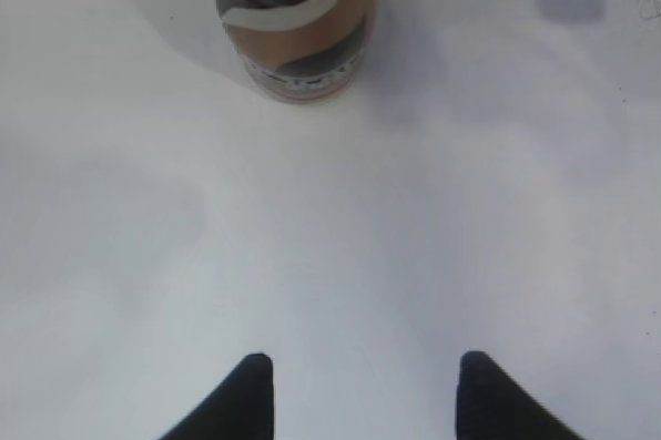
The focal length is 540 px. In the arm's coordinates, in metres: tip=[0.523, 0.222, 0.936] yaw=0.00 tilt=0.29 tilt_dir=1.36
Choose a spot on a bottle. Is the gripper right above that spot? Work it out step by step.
Bottle: at (302, 47)
Spot straight below the gripper: (342, 282)
Offset right in the picture ~ -0.017 m
Offset up in the picture ~ 0.094 m
Picture right, in the arm's axes = (cos(yaw), sin(yaw)) = (cos(0.00), sin(0.00)) = (1.000, 0.000)
Picture up, in the arm's axes = (-sin(yaw), cos(yaw)) = (0.000, 1.000)
Move = offset right * picture right + offset up * picture up = -0.017 * (1.000, 0.000) + 0.094 * (0.000, 1.000) = (-0.017, 0.094) m
New position = tip + move = (0.523, 0.222) + (-0.017, 0.094) = (0.506, 0.316) m
Distance to move = sqrt((-0.017)**2 + 0.094**2) = 0.096 m
Lined up (within 0.02 m)? 0.096 >= 0.02, so no
